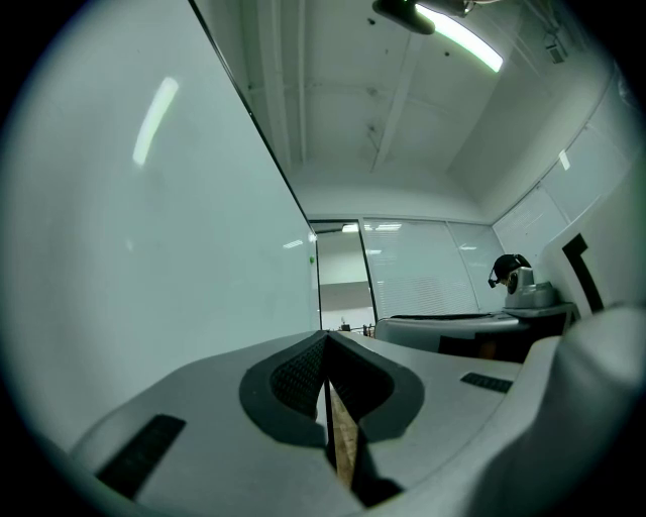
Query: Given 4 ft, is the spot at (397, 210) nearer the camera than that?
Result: No.
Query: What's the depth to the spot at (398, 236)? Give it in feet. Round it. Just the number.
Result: 5
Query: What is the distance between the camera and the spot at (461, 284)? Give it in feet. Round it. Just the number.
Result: 5
